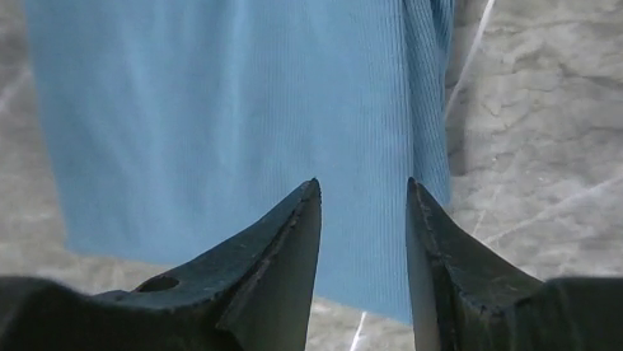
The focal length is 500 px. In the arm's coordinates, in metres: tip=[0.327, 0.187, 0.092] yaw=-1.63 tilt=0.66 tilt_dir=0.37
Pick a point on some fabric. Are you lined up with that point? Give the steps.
Fabric: at (239, 29)
Where the gripper would land if lowered straight down: (409, 141)
Offset right in the picture ≈ -0.080 m
Offset up in the picture ≈ 0.042 m
Picture right, in the arm's axes = (cos(yaw), sin(yaw)) = (cos(-1.63), sin(-1.63)) = (-0.059, -0.998)
Picture up, in the arm's axes = (-sin(yaw), cos(yaw)) = (0.998, -0.059)
Move = offset right · picture right + offset up · picture up = -0.080 · (-0.059, -0.998) + 0.042 · (0.998, -0.059) = (0.047, 0.077) m
Goal = tip + move = (0.327, 0.187) + (0.047, 0.077) = (0.374, 0.264) m
Distance to move = √(0.047² + 0.077²) = 0.090 m
Lined up (within 0.02 m)? 0.090 ≥ 0.02, so no
